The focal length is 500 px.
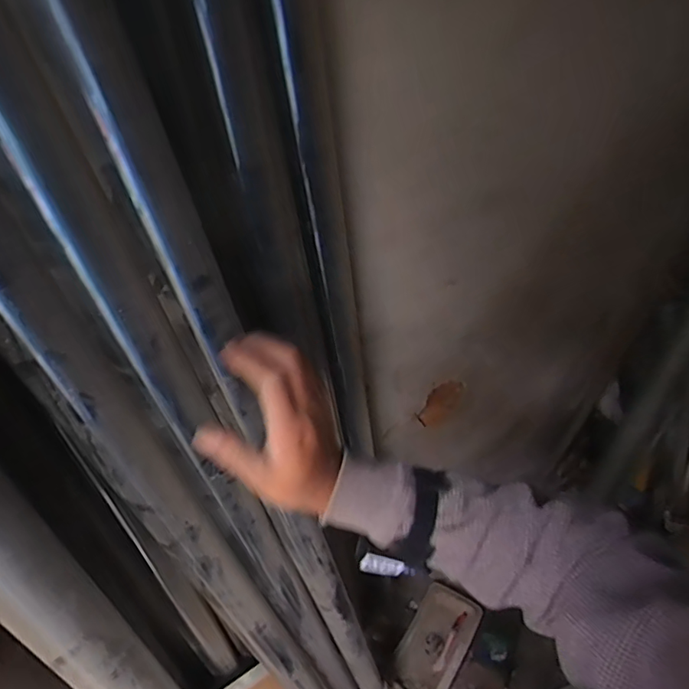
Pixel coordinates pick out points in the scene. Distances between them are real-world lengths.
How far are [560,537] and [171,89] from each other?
48.1cm

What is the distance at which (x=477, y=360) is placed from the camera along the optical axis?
4.156 feet

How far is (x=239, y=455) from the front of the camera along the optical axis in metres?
0.379

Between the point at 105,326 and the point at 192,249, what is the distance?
3.56 inches

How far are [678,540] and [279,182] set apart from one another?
63.40 inches

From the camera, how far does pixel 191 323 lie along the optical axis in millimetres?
431

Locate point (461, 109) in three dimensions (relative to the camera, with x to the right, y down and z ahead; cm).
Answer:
(20.9, -42.1, 89.1)

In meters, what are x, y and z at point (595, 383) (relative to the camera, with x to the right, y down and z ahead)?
(0.873, 0.134, 1.729)

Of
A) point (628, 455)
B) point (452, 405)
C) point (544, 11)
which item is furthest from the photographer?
point (628, 455)

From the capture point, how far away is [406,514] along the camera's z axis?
0.414 metres

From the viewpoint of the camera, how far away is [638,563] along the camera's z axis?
37.6 cm

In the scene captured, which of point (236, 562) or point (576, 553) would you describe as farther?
point (236, 562)

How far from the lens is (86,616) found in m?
0.388

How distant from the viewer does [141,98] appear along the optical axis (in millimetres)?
333

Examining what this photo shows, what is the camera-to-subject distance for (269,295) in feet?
1.838

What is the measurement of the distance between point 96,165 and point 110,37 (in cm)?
7.8

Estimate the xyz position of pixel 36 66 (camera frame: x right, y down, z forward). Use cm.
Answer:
(-18.2, -16.4, 29.4)

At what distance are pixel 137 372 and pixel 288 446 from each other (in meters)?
0.148

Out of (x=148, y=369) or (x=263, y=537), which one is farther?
(x=263, y=537)

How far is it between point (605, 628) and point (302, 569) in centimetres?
49.2

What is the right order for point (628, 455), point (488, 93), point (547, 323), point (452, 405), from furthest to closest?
point (628, 455)
point (547, 323)
point (452, 405)
point (488, 93)

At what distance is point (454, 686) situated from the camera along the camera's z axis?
1.414m
